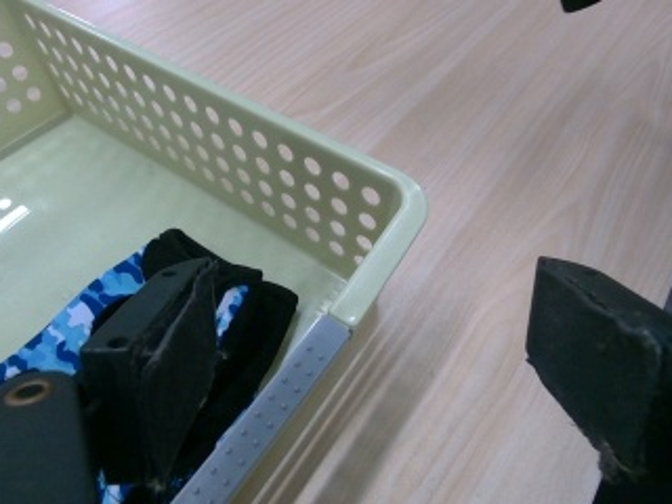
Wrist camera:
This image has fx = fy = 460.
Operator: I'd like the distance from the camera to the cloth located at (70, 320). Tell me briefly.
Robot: Maybe 20.0cm.
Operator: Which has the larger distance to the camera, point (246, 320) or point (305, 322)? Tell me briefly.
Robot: Point (305, 322) is the farther one.
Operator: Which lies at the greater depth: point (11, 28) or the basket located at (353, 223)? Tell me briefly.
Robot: Point (11, 28).
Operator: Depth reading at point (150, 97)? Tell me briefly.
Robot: Roughly 24.1cm from the viewpoint.
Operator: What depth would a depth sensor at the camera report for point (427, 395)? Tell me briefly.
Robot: Point (427, 395) sits about 20.8cm away.
